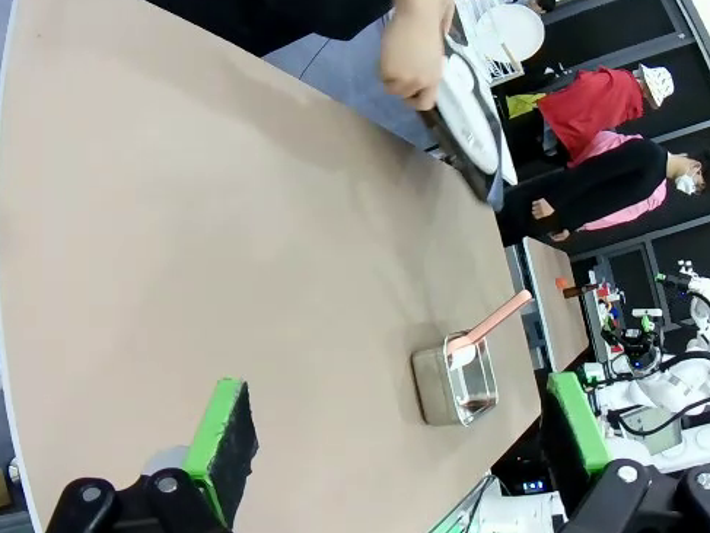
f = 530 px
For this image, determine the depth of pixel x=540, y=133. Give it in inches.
112.5 in

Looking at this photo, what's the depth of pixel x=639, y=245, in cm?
408.3 cm

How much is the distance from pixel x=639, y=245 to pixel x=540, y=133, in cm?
193.0 cm

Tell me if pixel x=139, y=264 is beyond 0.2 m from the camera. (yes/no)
Yes

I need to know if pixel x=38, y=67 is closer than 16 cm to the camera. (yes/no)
No

